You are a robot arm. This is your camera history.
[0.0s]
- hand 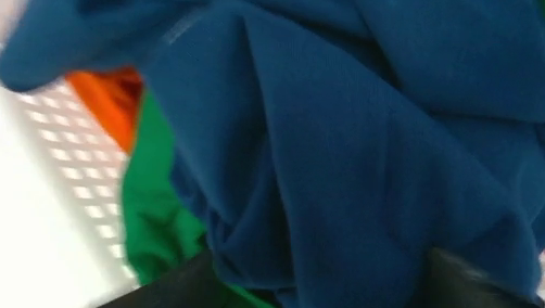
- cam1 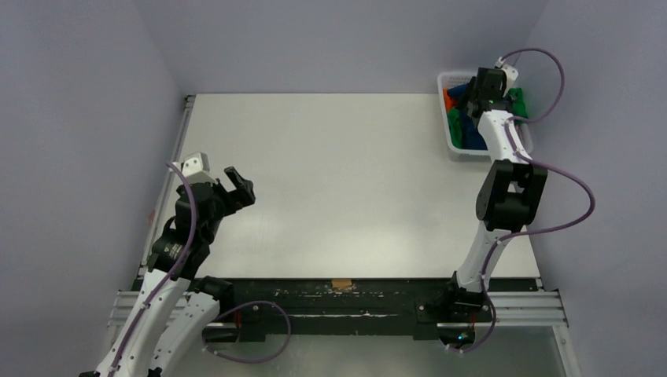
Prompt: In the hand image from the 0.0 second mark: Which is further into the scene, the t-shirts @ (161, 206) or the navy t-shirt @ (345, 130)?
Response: the t-shirts

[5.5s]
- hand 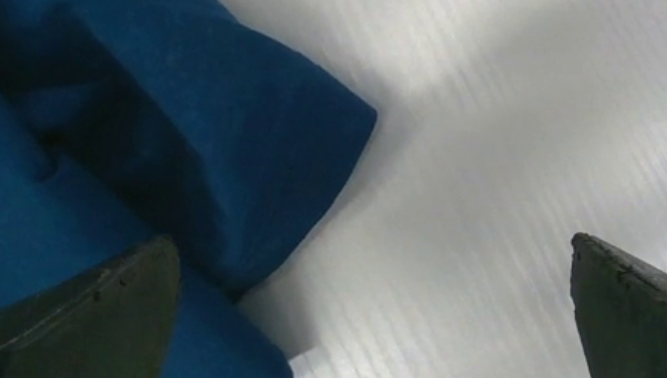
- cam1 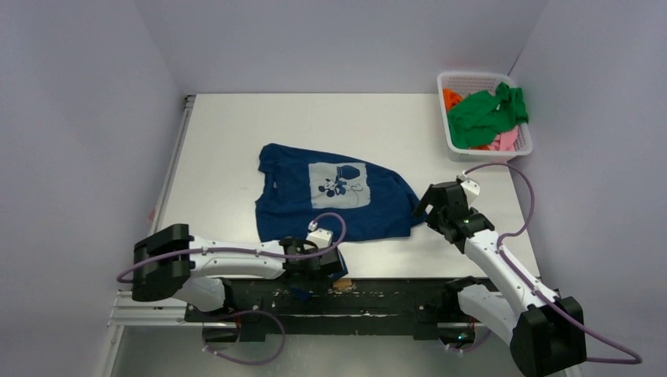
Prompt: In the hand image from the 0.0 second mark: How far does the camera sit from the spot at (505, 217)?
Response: 12.5 centimeters

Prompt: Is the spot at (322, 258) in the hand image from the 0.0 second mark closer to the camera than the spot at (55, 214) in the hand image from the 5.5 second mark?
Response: yes

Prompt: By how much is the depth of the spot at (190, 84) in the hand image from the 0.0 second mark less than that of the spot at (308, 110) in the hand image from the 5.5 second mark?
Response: 5.8 centimeters

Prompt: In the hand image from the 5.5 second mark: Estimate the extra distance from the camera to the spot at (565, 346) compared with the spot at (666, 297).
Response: 9.7 centimeters

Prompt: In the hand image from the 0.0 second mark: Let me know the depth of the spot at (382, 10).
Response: 13.3 centimeters

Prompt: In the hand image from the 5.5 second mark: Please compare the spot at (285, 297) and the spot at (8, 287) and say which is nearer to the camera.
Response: the spot at (8, 287)

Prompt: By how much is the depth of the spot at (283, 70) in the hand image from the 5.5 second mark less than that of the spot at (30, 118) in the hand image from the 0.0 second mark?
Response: 3.6 centimeters

